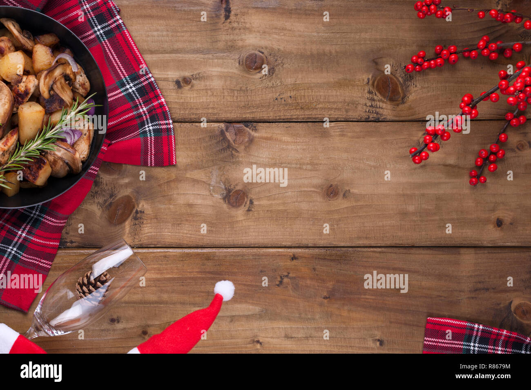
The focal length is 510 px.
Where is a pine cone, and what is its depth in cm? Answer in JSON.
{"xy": [92, 286], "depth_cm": 58.0}
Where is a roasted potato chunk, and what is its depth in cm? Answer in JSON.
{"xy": [30, 121], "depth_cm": 61.0}
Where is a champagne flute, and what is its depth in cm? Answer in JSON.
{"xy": [86, 290], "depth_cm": 58.1}
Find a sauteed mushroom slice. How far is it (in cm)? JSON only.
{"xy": [63, 160], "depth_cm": 62.2}
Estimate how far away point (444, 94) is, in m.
0.713
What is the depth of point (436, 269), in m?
0.716
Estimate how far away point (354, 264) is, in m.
0.713
